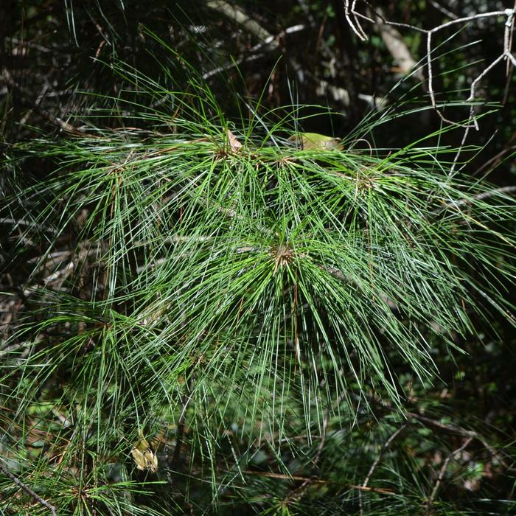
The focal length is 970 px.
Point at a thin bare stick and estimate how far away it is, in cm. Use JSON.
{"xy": [443, 472], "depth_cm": 135.6}
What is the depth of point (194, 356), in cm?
98.1
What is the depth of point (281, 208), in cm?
102.0
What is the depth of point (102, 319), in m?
1.04
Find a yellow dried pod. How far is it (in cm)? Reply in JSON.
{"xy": [144, 455], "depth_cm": 104.4}
